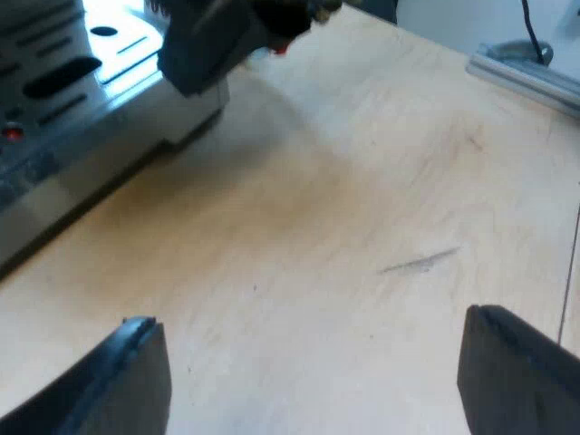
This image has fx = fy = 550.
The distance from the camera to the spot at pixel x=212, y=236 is 34.0 centimetres.
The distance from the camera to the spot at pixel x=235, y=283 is 31.9 centimetres.
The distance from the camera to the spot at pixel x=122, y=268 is 31.0 centimetres.
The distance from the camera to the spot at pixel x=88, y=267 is 30.5 centimetres.
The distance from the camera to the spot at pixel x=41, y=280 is 29.4 centimetres.
